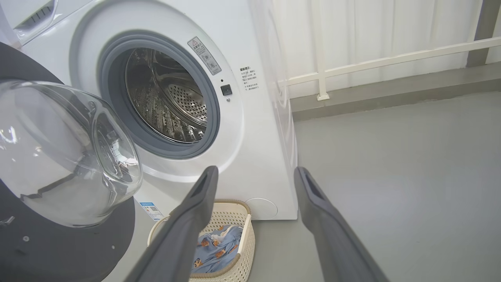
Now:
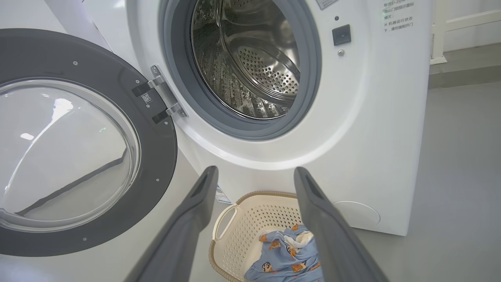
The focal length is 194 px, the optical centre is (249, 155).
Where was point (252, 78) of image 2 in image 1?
[183, 110]
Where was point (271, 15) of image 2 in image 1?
hidden
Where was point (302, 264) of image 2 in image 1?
[223, 250]
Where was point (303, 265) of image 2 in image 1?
[224, 251]
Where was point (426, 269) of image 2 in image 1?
[309, 240]
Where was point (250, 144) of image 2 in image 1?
[178, 162]
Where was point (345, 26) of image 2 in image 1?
[227, 85]
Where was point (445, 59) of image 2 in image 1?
[328, 96]
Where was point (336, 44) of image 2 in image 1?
[224, 94]
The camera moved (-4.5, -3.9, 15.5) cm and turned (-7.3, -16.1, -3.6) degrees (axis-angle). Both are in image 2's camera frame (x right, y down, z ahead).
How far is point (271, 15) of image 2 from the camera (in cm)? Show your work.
In image 1: hidden, so can't triangulate
Depth: about 58.9 cm
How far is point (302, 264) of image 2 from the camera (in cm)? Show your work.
In image 1: (223, 250)
Lens distortion: small
Without the rotation = (223, 250) rotated by (7.3, 16.1, 3.6) degrees = (273, 221)
Parallax in y = 221 - 264 = -43 px
Pixels from centre = 221 - 155 = 66 px
Depth = (focal length * move down - pixels from centre * move ahead) / parallax = (194 * (-3.9) - 66 * 15.5) / (-43) = (-756.6 - 1023) / (-43) = -1779.6 / (-43) = 41.4 cm
